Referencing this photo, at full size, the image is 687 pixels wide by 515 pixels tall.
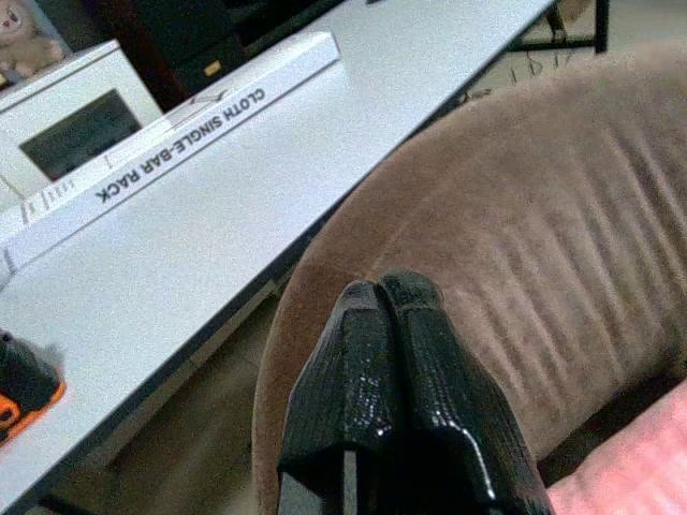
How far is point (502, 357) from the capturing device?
429mm

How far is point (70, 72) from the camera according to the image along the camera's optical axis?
1009 millimetres

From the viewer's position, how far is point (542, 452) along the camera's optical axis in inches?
18.26

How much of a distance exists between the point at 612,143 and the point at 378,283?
18.68 inches

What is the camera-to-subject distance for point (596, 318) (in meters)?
0.46

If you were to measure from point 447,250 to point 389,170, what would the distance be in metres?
0.11

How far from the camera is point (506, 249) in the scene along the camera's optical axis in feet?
1.44

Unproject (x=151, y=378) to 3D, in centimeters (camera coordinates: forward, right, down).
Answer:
(40.5, -17.9, 11.2)

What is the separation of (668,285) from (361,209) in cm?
34.5

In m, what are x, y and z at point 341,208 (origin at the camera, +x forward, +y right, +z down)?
(0.472, -0.004, -0.053)

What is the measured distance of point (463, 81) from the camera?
607 mm

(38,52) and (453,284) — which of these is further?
(38,52)

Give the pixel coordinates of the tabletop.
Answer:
(214, 246)

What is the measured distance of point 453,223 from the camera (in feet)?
1.44

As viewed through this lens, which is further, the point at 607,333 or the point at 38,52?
the point at 38,52

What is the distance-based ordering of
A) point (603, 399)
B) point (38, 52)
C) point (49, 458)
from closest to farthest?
point (49, 458) < point (603, 399) < point (38, 52)

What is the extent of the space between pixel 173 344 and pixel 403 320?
1.290ft

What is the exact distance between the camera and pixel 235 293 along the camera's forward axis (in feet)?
1.45
